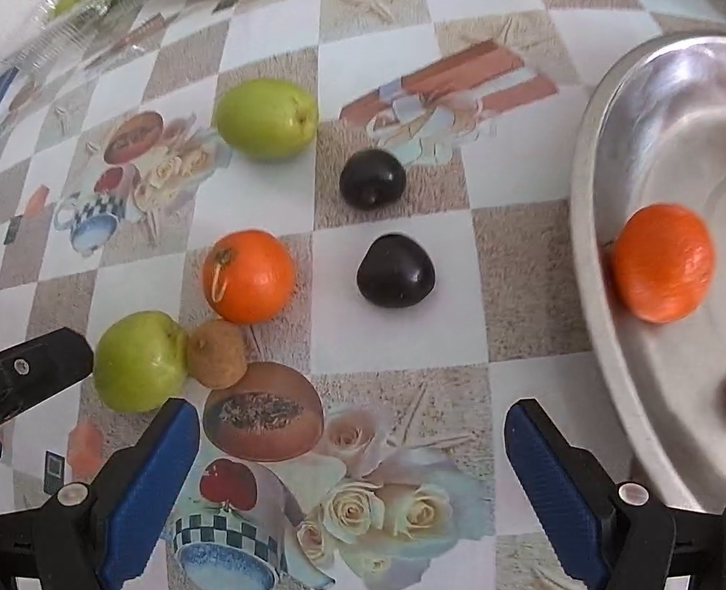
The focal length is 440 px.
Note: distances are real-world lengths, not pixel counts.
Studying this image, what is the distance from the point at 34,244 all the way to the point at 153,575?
23.2 cm

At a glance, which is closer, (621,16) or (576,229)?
(576,229)

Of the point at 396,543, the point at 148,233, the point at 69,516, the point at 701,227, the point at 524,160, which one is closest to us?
the point at 69,516

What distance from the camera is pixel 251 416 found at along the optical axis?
6.50 inches

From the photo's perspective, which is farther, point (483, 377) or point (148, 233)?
point (148, 233)

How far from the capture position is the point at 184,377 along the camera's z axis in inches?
6.40

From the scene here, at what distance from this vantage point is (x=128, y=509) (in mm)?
68

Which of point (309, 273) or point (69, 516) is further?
point (309, 273)

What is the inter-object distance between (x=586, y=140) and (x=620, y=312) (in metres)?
0.059

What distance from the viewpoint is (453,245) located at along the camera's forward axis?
0.166 metres

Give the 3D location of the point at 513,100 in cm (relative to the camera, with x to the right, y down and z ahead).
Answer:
(7.0, -8.8, 18.0)

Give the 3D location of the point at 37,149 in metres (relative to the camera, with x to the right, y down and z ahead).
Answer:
(-0.277, -0.123, 0.285)

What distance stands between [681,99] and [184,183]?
25.2 cm

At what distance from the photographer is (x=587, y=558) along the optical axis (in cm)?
6.3

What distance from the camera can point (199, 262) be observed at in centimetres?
19.6

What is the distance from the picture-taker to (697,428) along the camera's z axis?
4.63 inches

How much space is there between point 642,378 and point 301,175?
0.537 feet

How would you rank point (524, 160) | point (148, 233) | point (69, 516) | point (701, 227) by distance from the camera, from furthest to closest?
point (148, 233) → point (524, 160) → point (701, 227) → point (69, 516)

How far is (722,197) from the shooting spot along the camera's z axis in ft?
0.458

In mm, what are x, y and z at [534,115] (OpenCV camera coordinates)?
(77, -79, 174)

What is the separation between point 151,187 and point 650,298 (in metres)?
0.243

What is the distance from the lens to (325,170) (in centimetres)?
19.4
